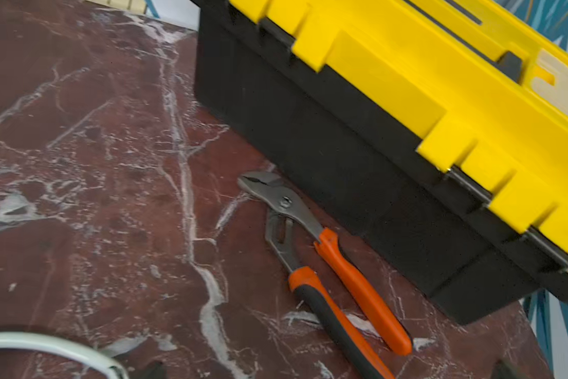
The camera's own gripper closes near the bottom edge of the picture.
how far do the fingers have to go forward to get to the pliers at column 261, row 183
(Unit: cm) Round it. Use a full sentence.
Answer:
For the fingertips to be even with the pliers at column 261, row 183, the arm must advance 21 centimeters.
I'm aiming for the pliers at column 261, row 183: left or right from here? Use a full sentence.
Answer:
Compared with the jaws, the pliers at column 261, row 183 is off to the left.
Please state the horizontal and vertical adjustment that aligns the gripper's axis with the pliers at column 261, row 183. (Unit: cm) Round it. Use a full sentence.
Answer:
In the gripper's frame, pointing the fingers straight at the pliers at column 261, row 183 calls for a shift of 6 centimeters left and 5 centimeters down.
